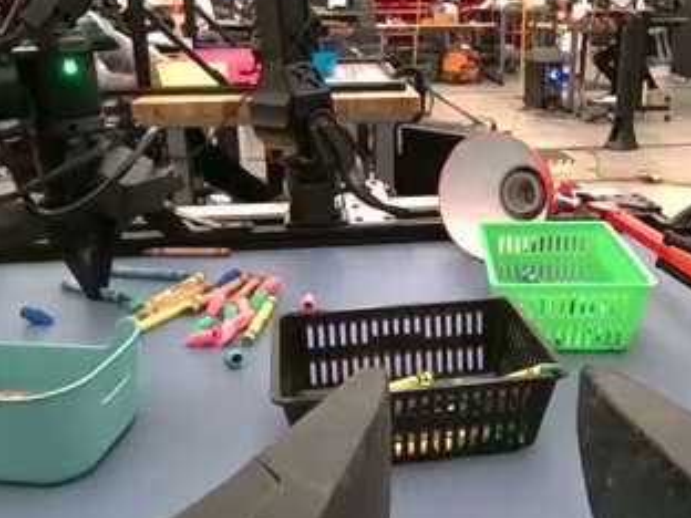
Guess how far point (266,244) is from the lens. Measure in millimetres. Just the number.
765
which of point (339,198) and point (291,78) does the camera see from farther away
point (339,198)
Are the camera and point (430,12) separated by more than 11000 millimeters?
No
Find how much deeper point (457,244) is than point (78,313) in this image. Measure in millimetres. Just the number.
128
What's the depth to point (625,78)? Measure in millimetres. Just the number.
4560
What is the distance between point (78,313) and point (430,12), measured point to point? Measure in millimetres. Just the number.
4298
